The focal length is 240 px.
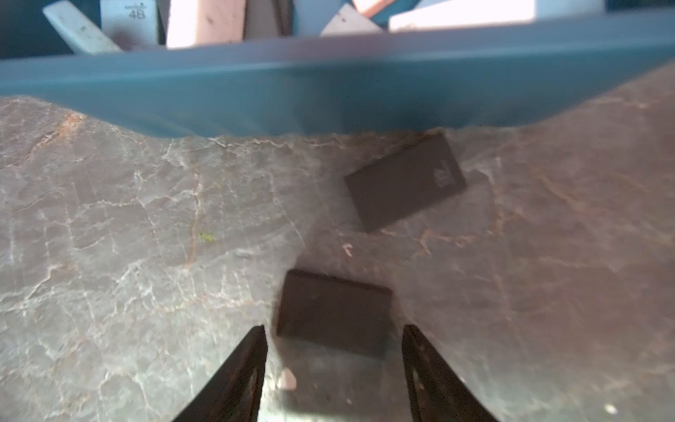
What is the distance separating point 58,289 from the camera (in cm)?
12.0

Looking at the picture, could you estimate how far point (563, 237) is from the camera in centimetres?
9.7

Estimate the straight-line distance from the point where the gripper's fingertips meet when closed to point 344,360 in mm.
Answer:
13

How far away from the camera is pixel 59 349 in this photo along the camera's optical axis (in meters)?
0.117

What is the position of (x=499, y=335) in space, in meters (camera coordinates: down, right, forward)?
(0.048, 0.067, 0.096)

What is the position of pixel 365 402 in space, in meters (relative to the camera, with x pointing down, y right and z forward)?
(0.076, 0.013, 0.099)

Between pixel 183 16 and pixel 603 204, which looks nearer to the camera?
pixel 183 16

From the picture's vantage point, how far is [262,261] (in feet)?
0.359

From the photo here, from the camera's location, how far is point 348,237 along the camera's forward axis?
0.106 m

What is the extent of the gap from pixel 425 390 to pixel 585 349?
0.236ft

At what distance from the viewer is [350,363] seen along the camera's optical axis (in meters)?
0.101

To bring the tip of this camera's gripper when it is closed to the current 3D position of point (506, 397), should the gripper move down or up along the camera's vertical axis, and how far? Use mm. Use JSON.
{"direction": "down", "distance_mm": 20}

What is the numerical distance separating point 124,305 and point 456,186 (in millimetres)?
161

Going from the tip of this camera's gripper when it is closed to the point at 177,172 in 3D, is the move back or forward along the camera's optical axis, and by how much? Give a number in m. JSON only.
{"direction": "forward", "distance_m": 0.023}

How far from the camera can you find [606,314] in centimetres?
9.2

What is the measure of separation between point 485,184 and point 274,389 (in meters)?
0.124

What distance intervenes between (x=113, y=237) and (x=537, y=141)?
204 mm

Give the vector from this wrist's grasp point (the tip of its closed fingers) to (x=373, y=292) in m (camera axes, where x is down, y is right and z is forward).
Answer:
(-0.018, 0.016, 0.002)

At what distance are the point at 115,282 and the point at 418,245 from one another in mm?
147

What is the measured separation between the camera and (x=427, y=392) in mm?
73

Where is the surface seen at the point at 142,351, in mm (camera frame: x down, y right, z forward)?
(64, -90, 112)

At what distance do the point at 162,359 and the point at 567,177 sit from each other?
19.5 cm

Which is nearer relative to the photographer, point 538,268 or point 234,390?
point 234,390

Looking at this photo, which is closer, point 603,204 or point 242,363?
point 242,363

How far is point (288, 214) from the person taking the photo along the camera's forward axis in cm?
11.0
